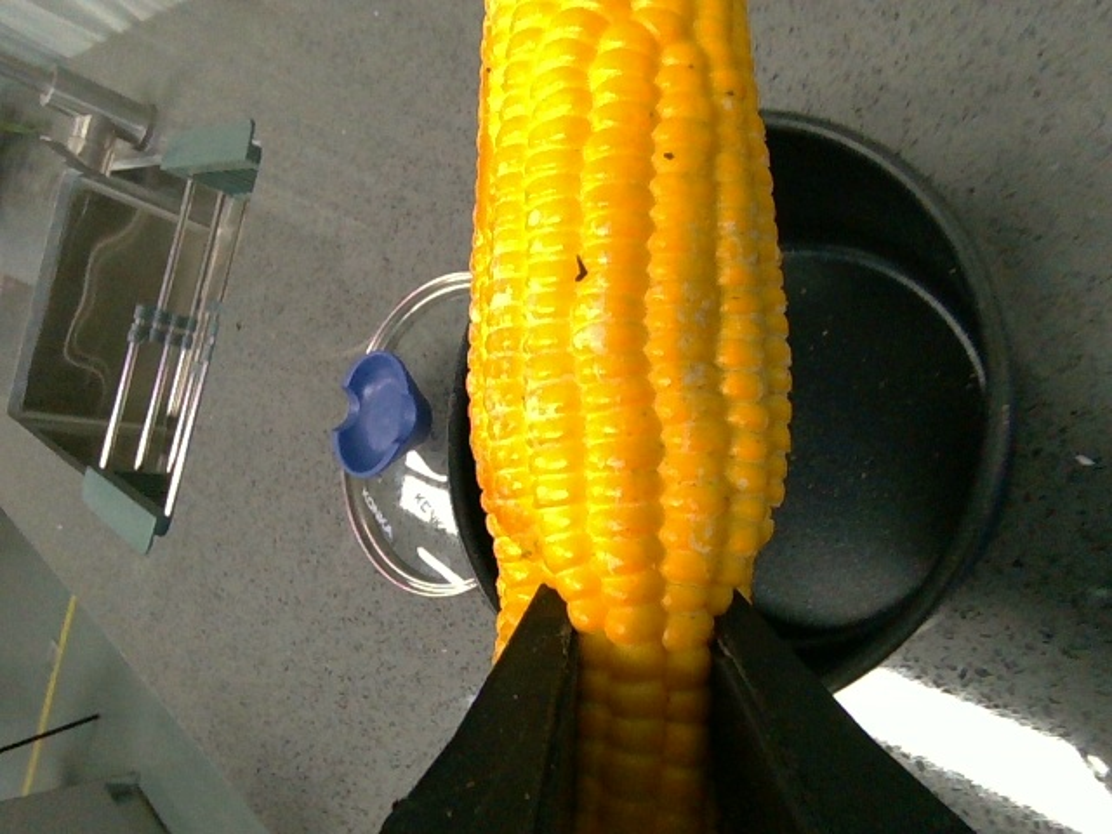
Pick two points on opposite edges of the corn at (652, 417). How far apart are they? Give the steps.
True size ≈ 4.4 cm
Edge pixels: (471, 417), (787, 417)
Size in pixels = 787 − 471 = 316 px
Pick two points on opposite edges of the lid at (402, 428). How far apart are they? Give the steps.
True size ≈ 16.1 cm
Edge pixels: (400, 302), (406, 589)
Size in pixels = √((406 − 400)² + (589 − 302)²) = 287 px
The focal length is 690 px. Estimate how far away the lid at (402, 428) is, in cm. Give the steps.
Depth = focal length × true size ÷ size in pixels = 690 × 16.1 ÷ 287 = 38.7 cm
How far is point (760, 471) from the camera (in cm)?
8.6
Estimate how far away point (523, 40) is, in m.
0.094
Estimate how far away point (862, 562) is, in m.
0.227
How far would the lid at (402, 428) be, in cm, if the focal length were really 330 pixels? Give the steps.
Depth = focal length × true size ÷ size in pixels = 330 × 16.1 ÷ 287 = 18.5 cm
